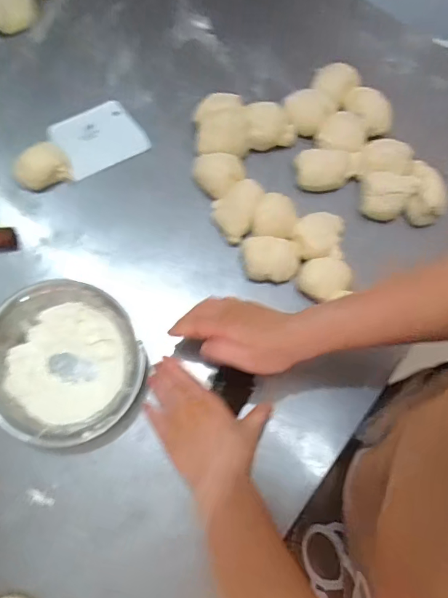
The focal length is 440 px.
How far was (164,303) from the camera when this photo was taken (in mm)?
602

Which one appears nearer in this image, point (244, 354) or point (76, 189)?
point (244, 354)

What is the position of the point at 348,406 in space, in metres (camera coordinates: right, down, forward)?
(0.155, 0.136, 0.554)

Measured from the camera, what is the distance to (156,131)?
2.108 feet

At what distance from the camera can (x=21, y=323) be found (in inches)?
21.07

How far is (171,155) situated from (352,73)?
0.280m

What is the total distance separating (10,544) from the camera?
480 mm

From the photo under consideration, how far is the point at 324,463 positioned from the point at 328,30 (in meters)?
0.619

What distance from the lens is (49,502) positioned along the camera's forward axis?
499mm

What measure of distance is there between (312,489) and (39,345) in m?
0.389

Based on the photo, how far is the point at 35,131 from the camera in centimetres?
72.9

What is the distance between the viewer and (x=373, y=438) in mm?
460

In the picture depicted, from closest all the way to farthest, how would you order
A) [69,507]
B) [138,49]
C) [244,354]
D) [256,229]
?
[244,354] → [69,507] → [256,229] → [138,49]

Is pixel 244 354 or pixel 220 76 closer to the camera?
pixel 244 354

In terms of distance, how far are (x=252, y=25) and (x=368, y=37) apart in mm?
175

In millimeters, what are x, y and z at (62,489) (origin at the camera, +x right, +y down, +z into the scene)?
(-198, 233, 505)

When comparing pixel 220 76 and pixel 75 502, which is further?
pixel 220 76

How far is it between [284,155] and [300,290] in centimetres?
20.0

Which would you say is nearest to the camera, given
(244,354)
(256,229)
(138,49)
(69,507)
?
(244,354)

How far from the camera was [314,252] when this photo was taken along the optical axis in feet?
1.919

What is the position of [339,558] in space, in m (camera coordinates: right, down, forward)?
(0.141, 0.318, 0.522)

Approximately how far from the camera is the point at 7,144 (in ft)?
2.396

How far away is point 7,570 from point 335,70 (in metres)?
0.778
